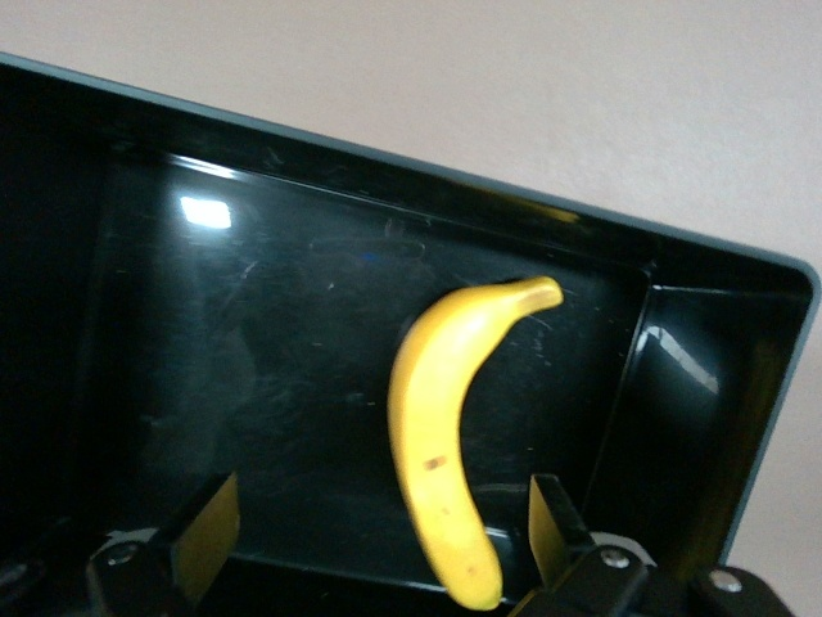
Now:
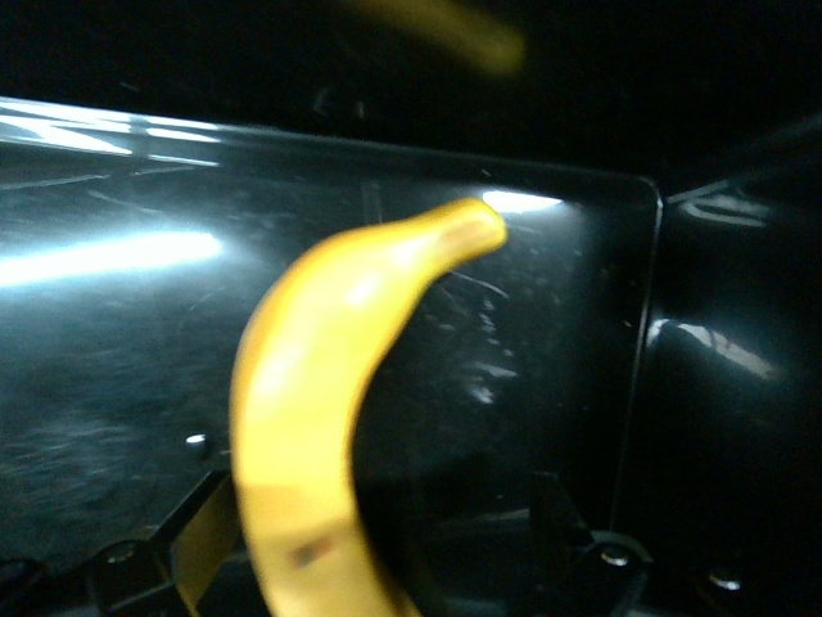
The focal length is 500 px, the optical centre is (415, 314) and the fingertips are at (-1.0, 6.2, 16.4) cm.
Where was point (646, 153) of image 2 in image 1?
[646, 260]
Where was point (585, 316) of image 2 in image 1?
[596, 347]
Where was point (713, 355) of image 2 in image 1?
[676, 368]
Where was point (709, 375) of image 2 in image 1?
[671, 382]
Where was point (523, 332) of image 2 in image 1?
[558, 352]
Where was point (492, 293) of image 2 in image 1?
[543, 327]
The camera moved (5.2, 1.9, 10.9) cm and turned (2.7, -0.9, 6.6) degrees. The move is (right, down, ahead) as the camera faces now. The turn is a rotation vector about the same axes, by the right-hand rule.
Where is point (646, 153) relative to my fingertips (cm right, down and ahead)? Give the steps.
Match in image 1: (646, 260)
Lens distortion: small
With the camera's turn undone = (646, 260) rotated by (-2.7, 0.9, -6.6) degrees = (648, 257)
Parallax in y = 257 − 153 = 104 px
Pixels from centre = 257 − 314 = -57 px
Depth = (focal length × move down − pixels from centre × move ahead) / parallax = (500 × 1.9 − (-57) × 10.9) / 104 = (950 − (-621.3)) / 104 = 1571.3 / 104 = 15.1 cm
Right of the camera = (x − centre x) × depth / focal length = (646 − 415) × 15.1 / 500 = 7.0 cm
Down from the camera = (y − centre y) × depth / focal length = (153 − 314) × 15.1 / 500 = -4.9 cm
From the fingertips = (right, down, depth) − fingertips = (7.0, -4.9, 15.1) − (-1.0, 6.2, 16.4) = (8.0, -11.1, -1.3) cm
Would closing now pinch that exact spot? no
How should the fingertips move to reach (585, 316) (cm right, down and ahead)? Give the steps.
Match in image 1: (596, 347)
Lens distortion: small
With the camera's turn undone = (596, 347) rotated by (-2.7, 0.9, -6.6) degrees = (610, 349)
Parallax in y = 349 − 316 = 33 px
Pixels from centre = 349 − 314 = 35 px
Depth = (focal length × move down − pixels from centre × move ahead) / parallax = (500 × 1.9 − 35 × 10.9) / 33 = (950 − 381.5) / 33 = 568.5 / 33 = 17.2 cm
Right of the camera = (x − centre x) × depth / focal length = (585 − 415) × 17.2 / 500 = 5.8 cm
Down from the camera = (y − centre y) × depth / focal length = (316 − 314) × 17.2 / 500 = 0.1 cm
From the fingertips = (right, down, depth) − fingertips = (5.8, 0.1, 17.2) − (-1.0, 6.2, 16.4) = (6.8, -6.1, 0.8) cm
Would closing now pinch that exact spot? no
